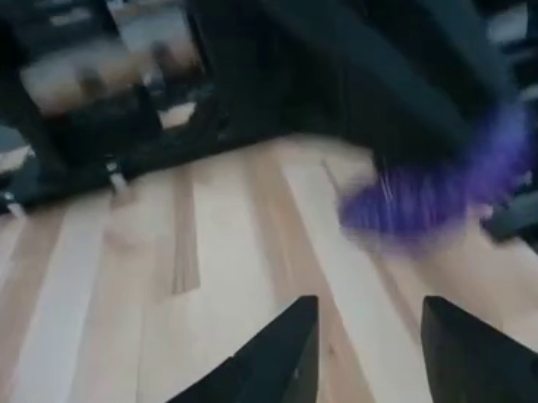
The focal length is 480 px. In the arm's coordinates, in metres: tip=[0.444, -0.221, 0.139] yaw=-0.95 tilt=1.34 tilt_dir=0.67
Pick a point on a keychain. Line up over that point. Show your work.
Keychain: pixel (444, 189)
Spot straight below the gripper: below the picture
Offset right in the picture ≈ 0.019 m
Offset up in the picture ≈ 0.002 m
Picture right, in the arm's axes = (cos(yaw), sin(yaw)) = (cos(-0.95), sin(-0.95)) = (0.582, -0.813)
Picture up, in the arm's axes = (-sin(yaw), cos(yaw)) = (0.813, 0.582)
Move = offset right × picture right + offset up × picture up = 0.019 × (0.582, -0.813) + 0.002 × (0.813, 0.582) = (0.013, -0.014) m
Target = tip + move = (0.444, -0.221) + (0.013, -0.014) = (0.457, -0.235) m
Distance to move = √(0.013² + (-0.014)²) = 0.019 m
Already lined up (within 0.02 m)? 0.019 < 0.02, so yes
